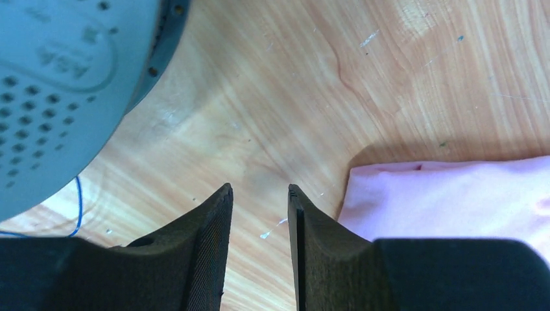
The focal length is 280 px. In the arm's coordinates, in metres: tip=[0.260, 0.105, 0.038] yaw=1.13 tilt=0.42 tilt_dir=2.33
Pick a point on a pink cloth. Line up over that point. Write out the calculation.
Pink cloth: at (415, 199)
Going straight down, the gripper lands at: (256, 167)
Gap right in the picture: about 0.090 m
Gap up in the picture: about -0.013 m
Picture right, in the arm's axes = (cos(yaw), sin(yaw)) = (cos(1.13), sin(1.13)) = (0.427, 0.904)
Picture up, in the arm's axes = (-sin(yaw), cos(yaw)) = (-0.904, 0.427)
Move = gap right * picture right + gap up * picture up = 0.090 * (0.427, 0.904) + (-0.013) * (-0.904, 0.427) = (0.050, 0.076) m
New position = tip + move = (0.260, 0.105) + (0.050, 0.076) = (0.310, 0.181) m
Distance to move = sqrt(0.050^2 + 0.076^2) = 0.091 m
Lined up before the move (within 0.02 m)? 0.091 >= 0.02, so no
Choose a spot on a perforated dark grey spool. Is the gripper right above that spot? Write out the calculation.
Perforated dark grey spool: at (77, 43)
Going straight down, the gripper lands at: (256, 167)
Gap right in the picture: about -0.048 m
Gap up in the picture: about 0.079 m
Picture right, in the arm's axes = (cos(yaw), sin(yaw)) = (cos(1.13), sin(1.13)) = (0.427, 0.904)
Picture up, in the arm's axes = (-sin(yaw), cos(yaw)) = (-0.904, 0.427)
Move = gap right * picture right + gap up * picture up = -0.048 * (0.427, 0.904) + 0.079 * (-0.904, 0.427) = (-0.092, -0.010) m
New position = tip + move = (0.260, 0.105) + (-0.092, -0.010) = (0.168, 0.095) m
Distance to move = sqrt((-0.092)^2 + (-0.010)^2) = 0.093 m
Lined up (within 0.02 m)? 0.093 >= 0.02, so no
